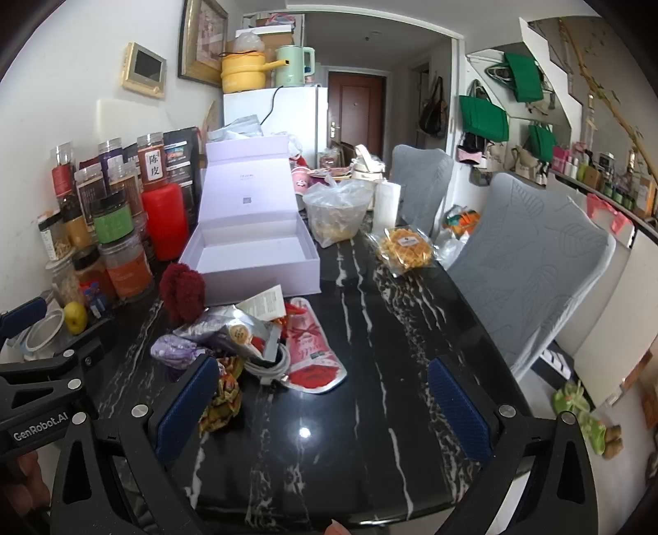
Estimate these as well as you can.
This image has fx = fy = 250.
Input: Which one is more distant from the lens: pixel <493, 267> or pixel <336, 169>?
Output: Probably pixel <336, 169>.
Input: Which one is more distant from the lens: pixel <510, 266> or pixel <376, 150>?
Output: Probably pixel <376, 150>.
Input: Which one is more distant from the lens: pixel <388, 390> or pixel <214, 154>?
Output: Probably pixel <214, 154>.
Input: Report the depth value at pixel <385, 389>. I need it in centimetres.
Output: 25.2 cm from the camera.
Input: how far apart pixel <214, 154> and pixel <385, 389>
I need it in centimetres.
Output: It comes to 66.9 cm.
